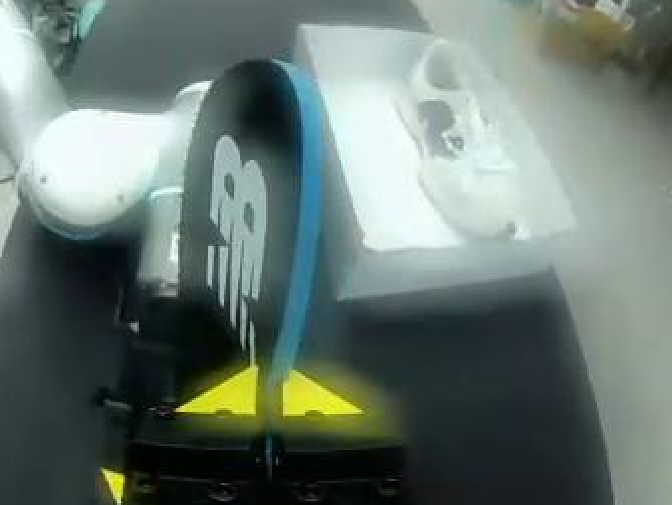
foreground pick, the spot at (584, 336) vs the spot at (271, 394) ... spot at (271, 394)
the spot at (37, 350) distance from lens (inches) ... 13.8
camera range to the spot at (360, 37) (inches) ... 22.3
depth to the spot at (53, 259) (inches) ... 15.8
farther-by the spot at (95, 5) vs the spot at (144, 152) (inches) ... 53.0
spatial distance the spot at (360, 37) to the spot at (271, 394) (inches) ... 22.9
